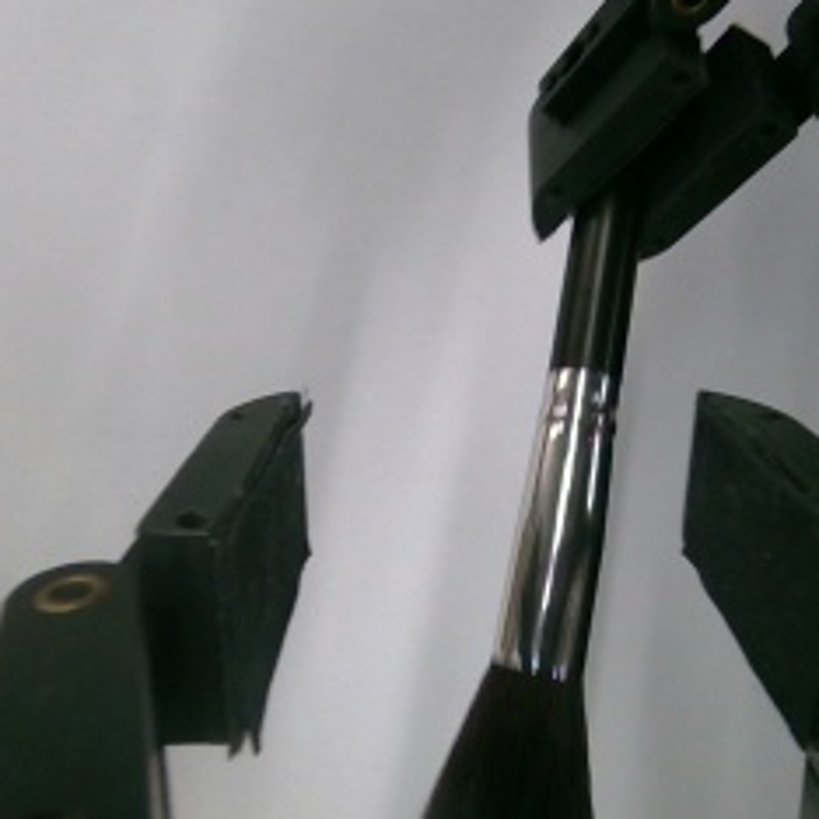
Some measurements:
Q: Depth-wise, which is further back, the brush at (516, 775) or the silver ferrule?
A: silver ferrule
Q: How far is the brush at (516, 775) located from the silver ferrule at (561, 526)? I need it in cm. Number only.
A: 4
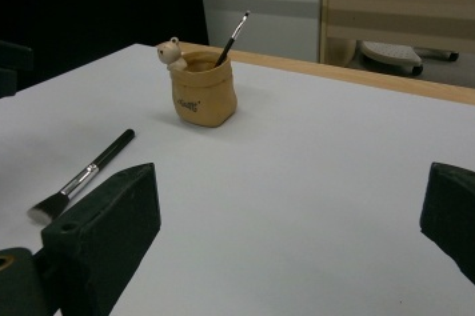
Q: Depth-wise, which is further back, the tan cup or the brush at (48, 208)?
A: tan cup
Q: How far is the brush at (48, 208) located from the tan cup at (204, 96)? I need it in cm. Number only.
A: 20
